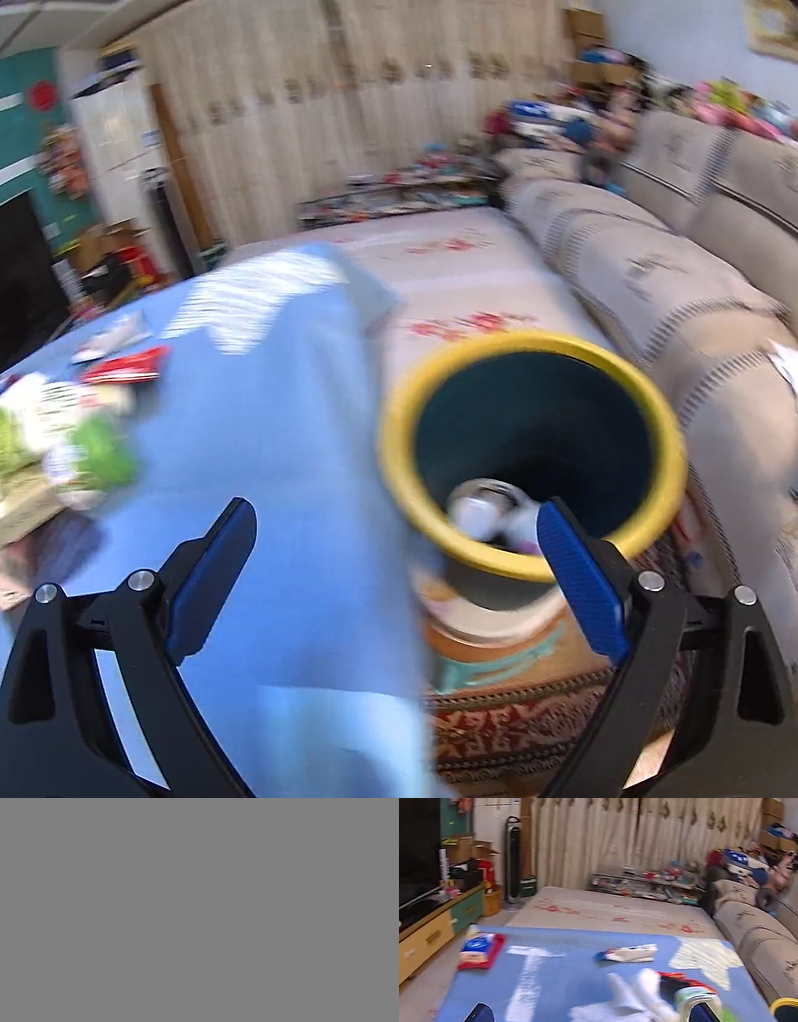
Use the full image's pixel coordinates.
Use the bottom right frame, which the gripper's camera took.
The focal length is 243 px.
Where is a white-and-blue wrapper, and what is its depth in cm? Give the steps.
Location: (626, 953)
Opposite edges: (595, 957), (656, 952)
Apparent span = √((656 - 595)² + (957 - 952)²) = 61 px
Physical span ≈ 12.7 cm
Depth = focal length × physical span / apparent span = 243 × 12.7 / 61 = 50.6 cm
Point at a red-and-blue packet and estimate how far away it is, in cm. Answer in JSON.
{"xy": [481, 951], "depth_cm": 42.8}
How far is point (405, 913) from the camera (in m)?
1.345
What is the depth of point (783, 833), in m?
1.750
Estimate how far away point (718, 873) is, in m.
2.208
